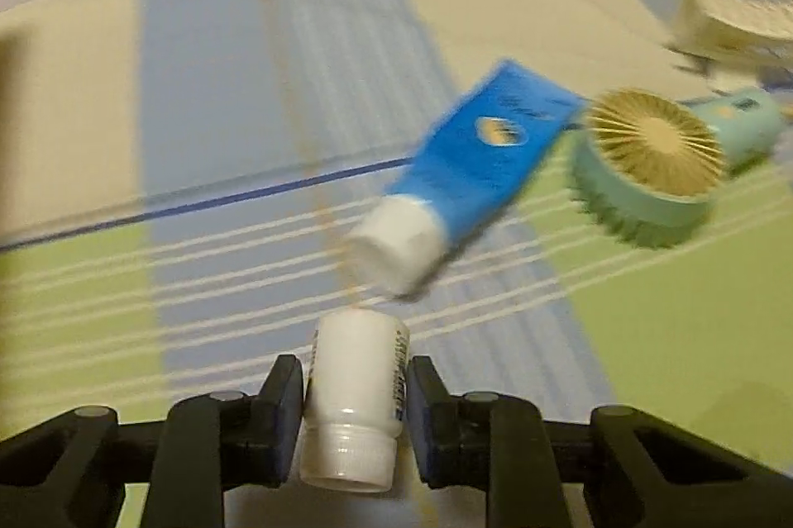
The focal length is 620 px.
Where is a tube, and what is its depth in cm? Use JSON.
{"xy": [480, 154], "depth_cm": 24.0}
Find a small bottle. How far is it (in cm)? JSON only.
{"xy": [360, 349], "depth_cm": 15.4}
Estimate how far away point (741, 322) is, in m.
0.210
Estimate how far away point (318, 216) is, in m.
0.235
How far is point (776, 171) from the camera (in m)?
0.258
